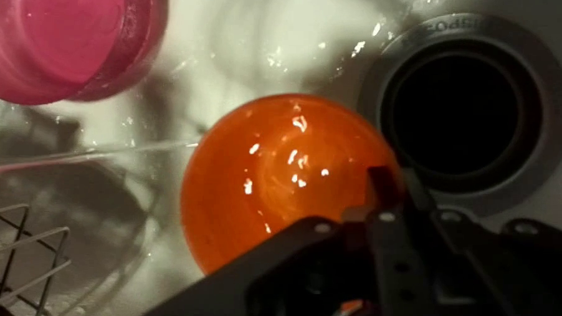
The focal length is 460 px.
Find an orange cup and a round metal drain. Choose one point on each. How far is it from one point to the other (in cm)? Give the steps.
Orange cup: pixel (282, 159), depth ≈ 20.9 cm
Round metal drain: pixel (465, 98), depth ≈ 25.6 cm
Difference in the image plane ≈ 10.5 cm
Depth difference = 25.6 - 20.9 = 4.7 cm
Straight-line distance = √(difference in the image plane² + depth difference²) = √(10.5² + 4.7²) = 11.5 cm
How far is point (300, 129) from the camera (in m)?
0.21
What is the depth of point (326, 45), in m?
0.27
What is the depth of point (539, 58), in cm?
24.3
